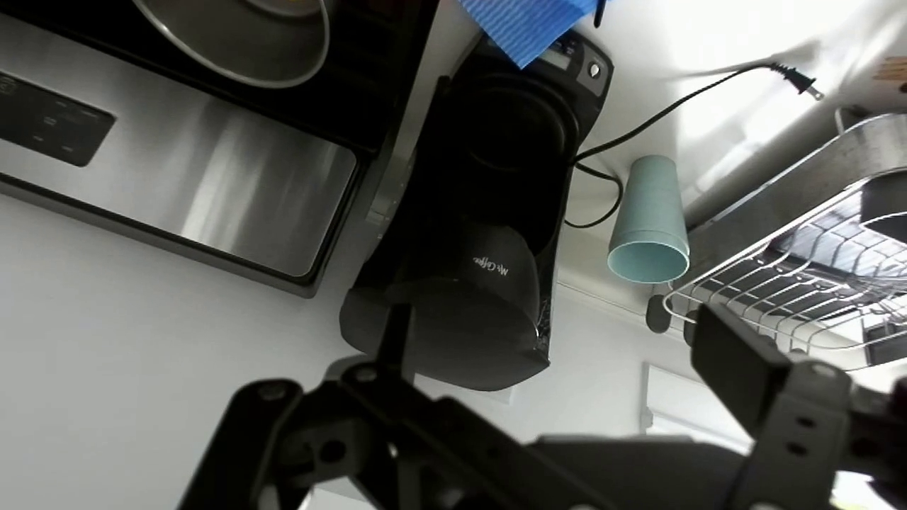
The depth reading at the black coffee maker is 0.427 meters.
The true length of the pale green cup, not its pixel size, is 0.164 meters.
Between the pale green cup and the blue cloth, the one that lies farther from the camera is the pale green cup.
